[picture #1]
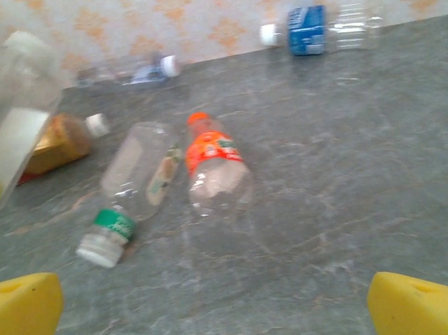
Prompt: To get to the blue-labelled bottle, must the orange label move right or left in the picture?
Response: right

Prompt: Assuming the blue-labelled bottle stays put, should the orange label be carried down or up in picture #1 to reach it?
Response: up

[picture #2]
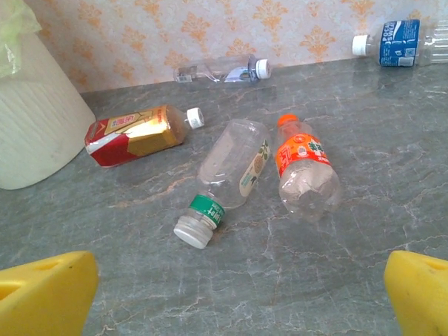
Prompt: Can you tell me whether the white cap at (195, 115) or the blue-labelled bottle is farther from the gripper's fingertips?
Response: the blue-labelled bottle

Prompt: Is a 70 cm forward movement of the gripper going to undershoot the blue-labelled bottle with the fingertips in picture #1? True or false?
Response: false

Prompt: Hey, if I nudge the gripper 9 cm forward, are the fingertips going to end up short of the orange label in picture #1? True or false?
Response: true

